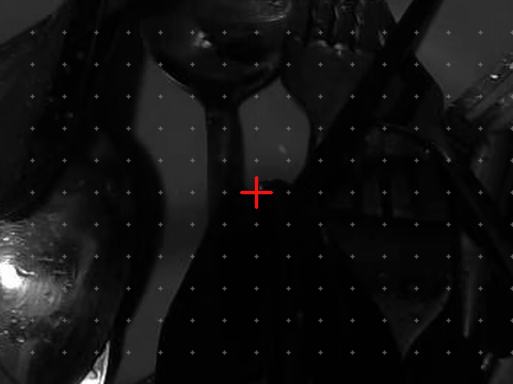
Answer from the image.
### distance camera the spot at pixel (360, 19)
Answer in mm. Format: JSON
{"answer_mm": 151}

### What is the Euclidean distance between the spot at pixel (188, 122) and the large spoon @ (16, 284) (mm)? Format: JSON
{"answer_mm": 53}

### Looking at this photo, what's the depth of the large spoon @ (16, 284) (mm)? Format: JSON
{"answer_mm": 112}

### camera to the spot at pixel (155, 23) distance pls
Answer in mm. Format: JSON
{"answer_mm": 145}

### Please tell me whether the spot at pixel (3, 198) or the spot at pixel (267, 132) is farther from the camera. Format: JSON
{"answer": "spot at pixel (267, 132)"}

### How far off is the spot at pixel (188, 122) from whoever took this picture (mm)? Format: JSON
{"answer_mm": 139}

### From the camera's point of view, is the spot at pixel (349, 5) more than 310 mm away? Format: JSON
{"answer": false}

